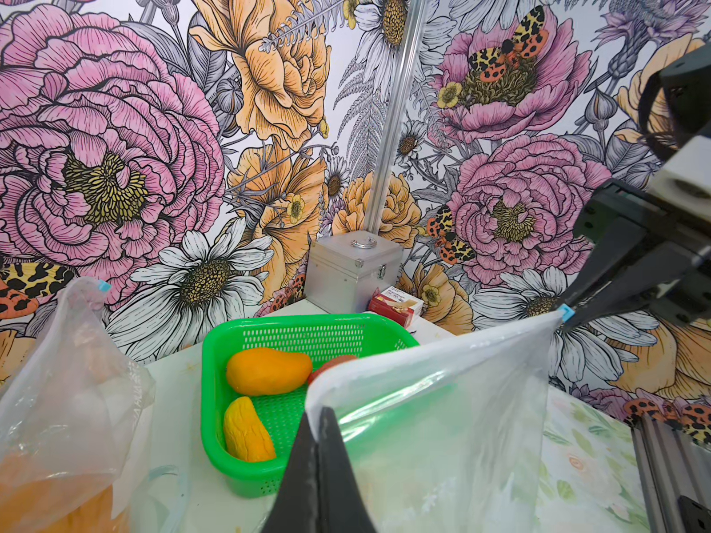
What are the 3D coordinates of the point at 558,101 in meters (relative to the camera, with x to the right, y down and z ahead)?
(0.432, -0.335, 0.692)

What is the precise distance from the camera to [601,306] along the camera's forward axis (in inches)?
9.35

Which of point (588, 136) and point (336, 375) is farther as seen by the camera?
point (588, 136)

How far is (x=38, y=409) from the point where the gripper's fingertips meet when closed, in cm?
19.6

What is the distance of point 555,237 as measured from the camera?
0.750 meters

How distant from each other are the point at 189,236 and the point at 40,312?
21.8 centimetres

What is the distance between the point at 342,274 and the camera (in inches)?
29.64

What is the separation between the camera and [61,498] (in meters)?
0.155

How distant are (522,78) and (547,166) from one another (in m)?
0.195

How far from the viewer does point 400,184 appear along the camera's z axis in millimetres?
926

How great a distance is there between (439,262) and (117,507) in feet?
2.723

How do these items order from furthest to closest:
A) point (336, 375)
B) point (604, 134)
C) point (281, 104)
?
1. point (604, 134)
2. point (281, 104)
3. point (336, 375)

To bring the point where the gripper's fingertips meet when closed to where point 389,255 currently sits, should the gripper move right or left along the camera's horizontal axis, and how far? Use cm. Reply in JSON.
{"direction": "right", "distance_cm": 10.2}

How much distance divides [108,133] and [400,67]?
0.749m

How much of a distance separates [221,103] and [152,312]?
0.351 m

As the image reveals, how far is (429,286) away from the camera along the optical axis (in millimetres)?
940

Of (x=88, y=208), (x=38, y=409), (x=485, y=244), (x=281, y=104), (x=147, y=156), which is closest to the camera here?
(x=38, y=409)

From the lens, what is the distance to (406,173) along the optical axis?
909 millimetres

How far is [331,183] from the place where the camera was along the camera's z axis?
30.37 inches

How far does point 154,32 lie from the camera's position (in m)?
0.356

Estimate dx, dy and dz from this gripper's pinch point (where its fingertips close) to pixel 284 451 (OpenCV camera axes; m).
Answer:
(-0.094, 0.202, 0.334)

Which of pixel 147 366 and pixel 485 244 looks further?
pixel 485 244

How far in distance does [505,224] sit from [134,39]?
0.814 m

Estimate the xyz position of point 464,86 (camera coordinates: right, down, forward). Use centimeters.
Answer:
(27.0, -42.8, 78.3)

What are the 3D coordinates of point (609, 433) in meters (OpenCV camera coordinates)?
(0.485, 0.302, 0.652)

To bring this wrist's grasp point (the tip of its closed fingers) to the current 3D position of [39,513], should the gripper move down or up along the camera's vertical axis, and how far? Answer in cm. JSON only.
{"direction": "down", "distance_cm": 8.0}

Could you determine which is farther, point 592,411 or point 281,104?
point 592,411
